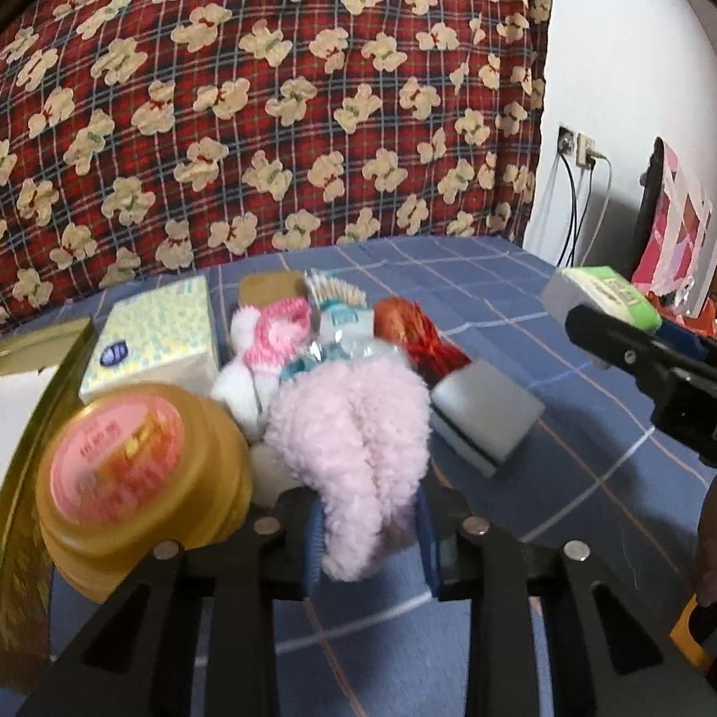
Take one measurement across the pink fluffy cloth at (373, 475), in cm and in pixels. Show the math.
Real size ≈ 6.5 cm
Edge pixels: (323, 364), (405, 545)
Size in pixels = √((405 − 323)² + (545 − 364)²) = 199 px
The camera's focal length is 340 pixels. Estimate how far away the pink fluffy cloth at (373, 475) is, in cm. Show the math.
Depth = focal length × real size / size in pixels = 340 × 6.5 / 199 = 11.1 cm
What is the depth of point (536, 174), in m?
0.592
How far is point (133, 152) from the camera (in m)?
0.272
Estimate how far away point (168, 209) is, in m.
0.352
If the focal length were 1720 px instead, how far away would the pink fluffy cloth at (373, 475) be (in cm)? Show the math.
Depth = focal length × real size / size in pixels = 1720 × 6.5 / 199 = 56.2 cm
